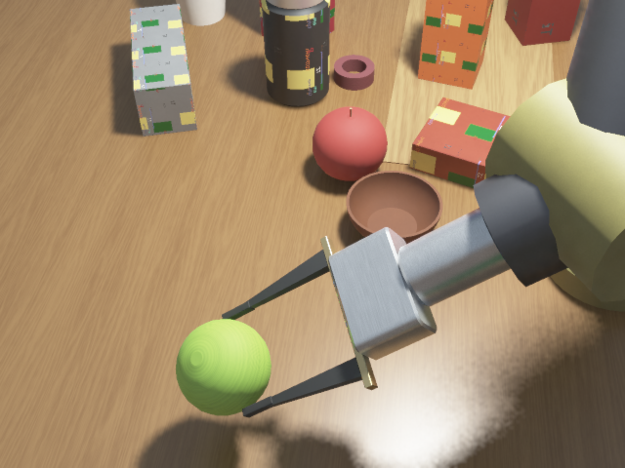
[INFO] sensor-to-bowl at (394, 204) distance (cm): 83
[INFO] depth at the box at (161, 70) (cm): 90
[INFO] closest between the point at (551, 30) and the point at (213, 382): point at (213, 382)
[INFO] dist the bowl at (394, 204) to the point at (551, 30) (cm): 40
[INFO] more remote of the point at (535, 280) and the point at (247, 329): point at (247, 329)
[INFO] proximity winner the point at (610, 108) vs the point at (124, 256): point at (610, 108)
